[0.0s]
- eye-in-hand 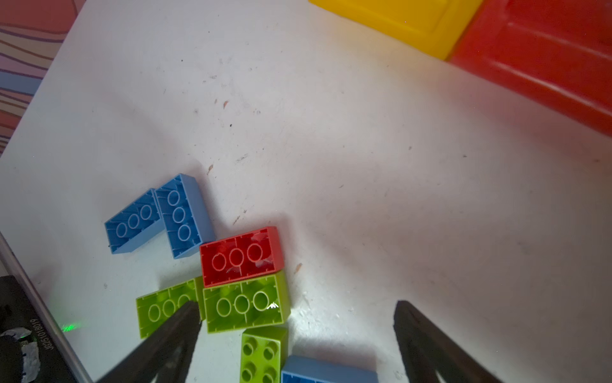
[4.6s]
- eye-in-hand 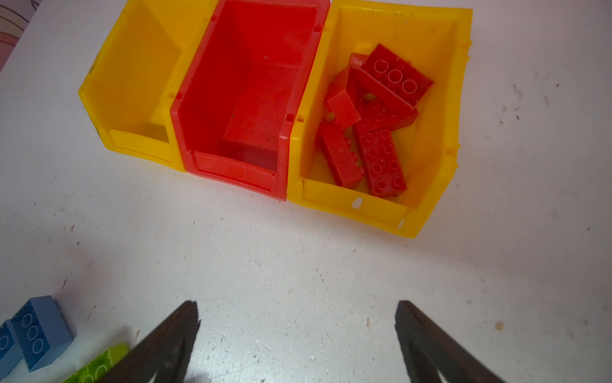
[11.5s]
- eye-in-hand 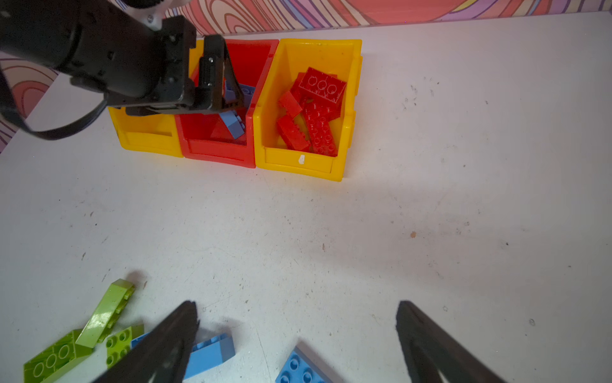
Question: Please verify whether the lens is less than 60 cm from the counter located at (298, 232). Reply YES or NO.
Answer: YES.

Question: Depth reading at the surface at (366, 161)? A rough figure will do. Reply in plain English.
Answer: Relative to the camera, the surface at (366, 161) sits at a depth of 31 cm.

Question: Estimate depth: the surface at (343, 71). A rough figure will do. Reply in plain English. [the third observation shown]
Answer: The picture puts the surface at (343, 71) at a depth of 33 cm.

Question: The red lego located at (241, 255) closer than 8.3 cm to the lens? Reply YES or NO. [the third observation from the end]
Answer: NO.

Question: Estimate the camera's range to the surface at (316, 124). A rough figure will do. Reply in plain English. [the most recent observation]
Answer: From where the picture was taken, the surface at (316, 124) is about 32 cm away.

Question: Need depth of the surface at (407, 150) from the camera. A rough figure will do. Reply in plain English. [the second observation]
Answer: The camera's distance to the surface at (407, 150) comes out to 23 cm.

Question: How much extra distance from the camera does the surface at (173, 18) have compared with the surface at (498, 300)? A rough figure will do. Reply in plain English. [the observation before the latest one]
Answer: From the viewpoint, the surface at (173, 18) is farther than the surface at (498, 300) by approximately 8 cm.

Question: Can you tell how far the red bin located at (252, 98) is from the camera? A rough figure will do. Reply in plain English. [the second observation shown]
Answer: The camera's distance to the red bin located at (252, 98) comes out to 28 cm.

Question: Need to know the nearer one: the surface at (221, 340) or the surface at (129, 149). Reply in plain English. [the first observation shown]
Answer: Between the surface at (129, 149) and the surface at (221, 340), the nearer to the camera turns out to be the surface at (221, 340).

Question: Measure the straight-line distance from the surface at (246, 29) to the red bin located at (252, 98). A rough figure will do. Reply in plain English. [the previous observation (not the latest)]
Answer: As the crow flies, the surface at (246, 29) to the red bin located at (252, 98) is 7 cm.

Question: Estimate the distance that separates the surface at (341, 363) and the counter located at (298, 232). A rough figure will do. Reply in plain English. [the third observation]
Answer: The actual distance between the surface at (341, 363) and the counter located at (298, 232) is close to 14 cm.

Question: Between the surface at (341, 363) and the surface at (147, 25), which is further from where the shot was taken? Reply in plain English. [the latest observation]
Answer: Between the surface at (147, 25) and the surface at (341, 363), the greater distance from the camera belongs to the surface at (341, 363).

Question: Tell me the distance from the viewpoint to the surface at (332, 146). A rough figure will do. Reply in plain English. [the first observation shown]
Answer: The camera's distance to the surface at (332, 146) comes out to 18 cm.

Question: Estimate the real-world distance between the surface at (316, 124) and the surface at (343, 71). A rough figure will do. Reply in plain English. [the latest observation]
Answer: Between the surface at (316, 124) and the surface at (343, 71), the distance is 9 cm.

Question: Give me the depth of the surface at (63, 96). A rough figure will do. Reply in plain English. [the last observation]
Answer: Looking through the camera, the surface at (63, 96) is about 49 cm away.

